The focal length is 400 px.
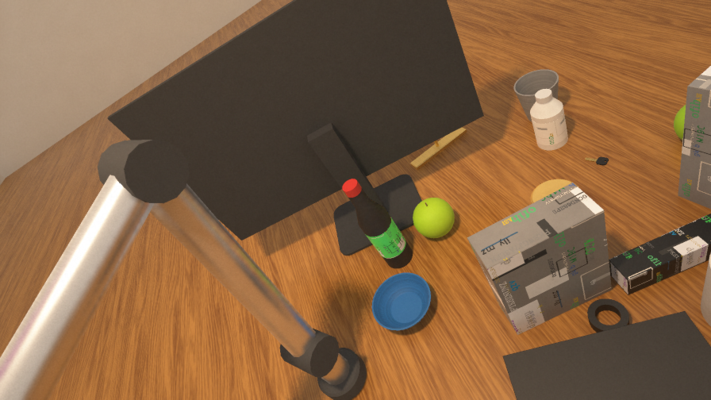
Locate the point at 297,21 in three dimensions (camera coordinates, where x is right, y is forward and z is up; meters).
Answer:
(-0.095, 0.655, 0.293)

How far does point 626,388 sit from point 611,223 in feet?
0.96

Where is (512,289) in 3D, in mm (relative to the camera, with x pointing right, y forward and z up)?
(217, 553, -123)

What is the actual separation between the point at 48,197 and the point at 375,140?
7.819 ft

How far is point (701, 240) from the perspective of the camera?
1.843 feet

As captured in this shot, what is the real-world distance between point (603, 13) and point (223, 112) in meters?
1.02

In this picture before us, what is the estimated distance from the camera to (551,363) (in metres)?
0.55

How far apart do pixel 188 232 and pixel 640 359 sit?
0.57 m

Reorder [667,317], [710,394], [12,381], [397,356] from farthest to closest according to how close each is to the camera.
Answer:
[397,356]
[667,317]
[710,394]
[12,381]

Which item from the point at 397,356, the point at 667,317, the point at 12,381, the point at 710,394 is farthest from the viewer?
the point at 397,356

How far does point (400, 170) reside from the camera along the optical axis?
3.394ft

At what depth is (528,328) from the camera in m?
0.63

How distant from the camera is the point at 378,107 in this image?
2.557 feet

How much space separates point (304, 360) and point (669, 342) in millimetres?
487

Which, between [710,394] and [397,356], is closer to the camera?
[710,394]

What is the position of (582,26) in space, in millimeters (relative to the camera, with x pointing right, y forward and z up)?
(609, 1075, 466)

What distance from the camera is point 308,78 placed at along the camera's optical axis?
0.72 metres

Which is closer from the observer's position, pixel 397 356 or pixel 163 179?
pixel 163 179

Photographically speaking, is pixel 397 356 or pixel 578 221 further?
pixel 397 356

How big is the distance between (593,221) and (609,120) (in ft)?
1.46

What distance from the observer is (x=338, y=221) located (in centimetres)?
99.9

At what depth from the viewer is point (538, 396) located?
52.9 cm

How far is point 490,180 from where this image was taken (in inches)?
34.35
